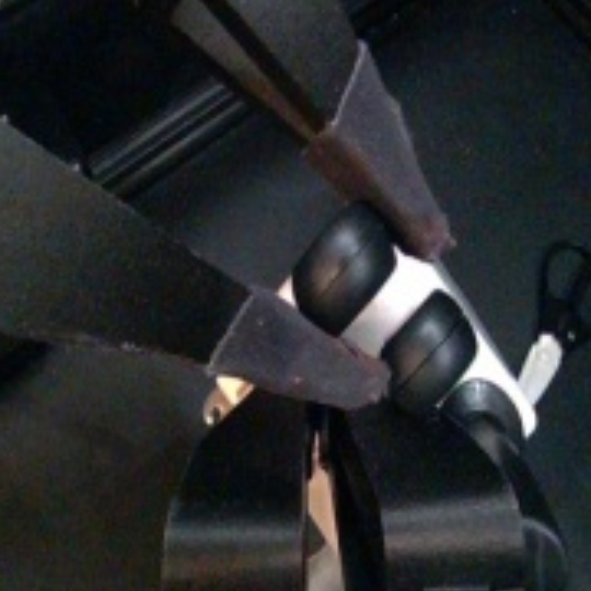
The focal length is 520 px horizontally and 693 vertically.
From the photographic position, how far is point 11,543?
253 mm

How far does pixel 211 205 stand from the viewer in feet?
1.053

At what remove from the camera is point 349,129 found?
80 mm

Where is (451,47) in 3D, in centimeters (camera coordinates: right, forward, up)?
(10.9, 36.2, 13.1)

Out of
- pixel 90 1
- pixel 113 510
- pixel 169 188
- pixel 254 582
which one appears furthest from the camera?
pixel 90 1

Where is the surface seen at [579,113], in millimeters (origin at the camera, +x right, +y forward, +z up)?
(186, 337, 89)

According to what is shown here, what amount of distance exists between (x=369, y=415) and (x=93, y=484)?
0.692 feet

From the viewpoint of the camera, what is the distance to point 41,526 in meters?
0.256

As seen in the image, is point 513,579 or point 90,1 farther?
point 90,1

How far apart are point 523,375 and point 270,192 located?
16.6 centimetres

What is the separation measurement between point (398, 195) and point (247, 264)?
8.84 inches

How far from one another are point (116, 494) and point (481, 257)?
224 mm

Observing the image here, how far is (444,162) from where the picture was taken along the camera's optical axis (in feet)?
1.072

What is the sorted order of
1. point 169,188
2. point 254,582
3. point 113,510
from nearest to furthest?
point 254,582 < point 113,510 < point 169,188

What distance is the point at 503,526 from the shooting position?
2.82 inches

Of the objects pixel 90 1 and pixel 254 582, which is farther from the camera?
pixel 90 1

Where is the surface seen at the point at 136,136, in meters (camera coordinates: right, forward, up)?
(-0.099, 0.320, 0.075)

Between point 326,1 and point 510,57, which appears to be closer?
point 326,1

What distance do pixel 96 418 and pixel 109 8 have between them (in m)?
0.245

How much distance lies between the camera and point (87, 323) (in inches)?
2.56

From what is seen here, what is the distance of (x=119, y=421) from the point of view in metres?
0.274

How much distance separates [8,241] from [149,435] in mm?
225

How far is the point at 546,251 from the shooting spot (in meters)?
0.302
